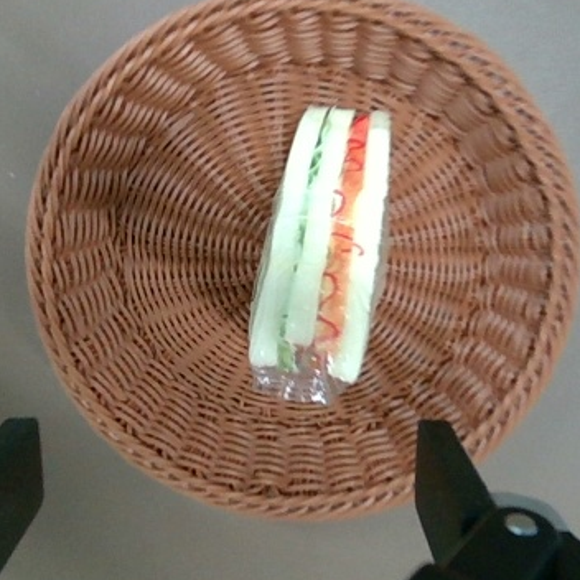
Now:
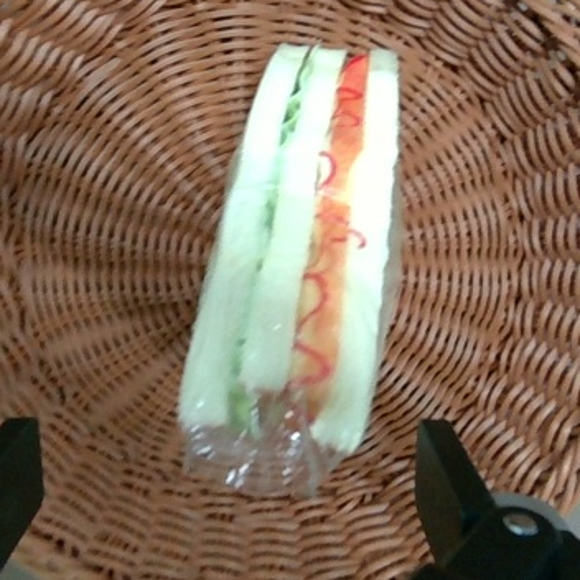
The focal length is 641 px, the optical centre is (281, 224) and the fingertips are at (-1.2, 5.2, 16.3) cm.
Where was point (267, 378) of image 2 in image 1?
[301, 338]
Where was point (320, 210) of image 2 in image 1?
[334, 230]
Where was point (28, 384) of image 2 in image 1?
[131, 344]
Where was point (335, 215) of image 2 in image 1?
[343, 234]
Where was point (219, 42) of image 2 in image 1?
[264, 101]
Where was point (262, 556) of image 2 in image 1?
[297, 463]
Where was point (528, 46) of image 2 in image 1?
[481, 109]
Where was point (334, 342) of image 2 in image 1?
[342, 316]
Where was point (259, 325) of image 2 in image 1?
[296, 306]
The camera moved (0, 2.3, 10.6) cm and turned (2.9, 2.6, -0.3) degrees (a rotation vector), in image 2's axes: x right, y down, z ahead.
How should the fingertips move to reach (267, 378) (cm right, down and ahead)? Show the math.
Match in image 1: (301, 338)
Lens distortion: small
Corrected for the turn = (301, 338) rotated by (-2.9, -2.6, 0.3) degrees = (271, 372)
Parallax in y = 372 - 378 = -6 px, too small to triangulate
Depth ≈ 16.2 cm
Right of the camera = (x - centre x) · depth / focal length = (267 - 281) · 16.2 / 641 = -0.4 cm
Down from the camera = (y - centre y) · depth / focal length = (378 - 224) · 16.2 / 641 = 3.9 cm
From the fingertips = (right, down, depth) - fingertips = (-0.4, 3.9, 16.2) - (-1.2, 5.2, 16.3) = (0.8, -1.3, -0.1) cm
Between the fingers? maybe
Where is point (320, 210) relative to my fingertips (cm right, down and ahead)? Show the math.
Match in image 1: (334, 230)
Lens distortion: small
Corrected for the turn = (334, 230) rotated by (-2.9, -2.6, 0.3) degrees = (305, 263)
Parallax in y = 263 - 210 = 53 px
Pixels from centre = 263 - 224 = 39 px
Depth = (focal length · move down - pixels from centre · move ahead) / parallax = (641 · 2.3 - 39 · 10.6) / 53 = (1474.3 - 413.4) / 53 = 1060.9 / 53 = 20.0 cm
Right of the camera = (x - centre x) · depth / focal length = (320 - 281) · 20.0 / 641 = 1.2 cm
Down from the camera = (y - centre y) · depth / focal length = (210 - 224) · 20.0 / 641 = -0.4 cm
From the fingertips = (right, down, depth) - fingertips = (1.2, -0.4, 20.0) - (-1.2, 5.2, 16.3) = (2.4, -5.6, 3.7) cm
Between the fingers? no
